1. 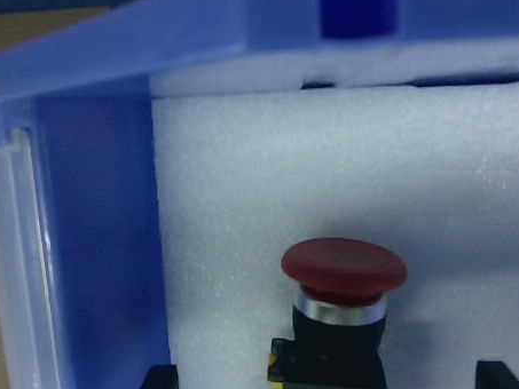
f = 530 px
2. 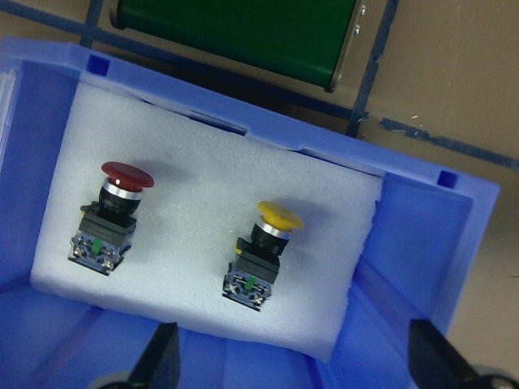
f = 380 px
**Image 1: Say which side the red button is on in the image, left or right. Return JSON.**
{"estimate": "right"}

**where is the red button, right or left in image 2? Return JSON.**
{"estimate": "left"}

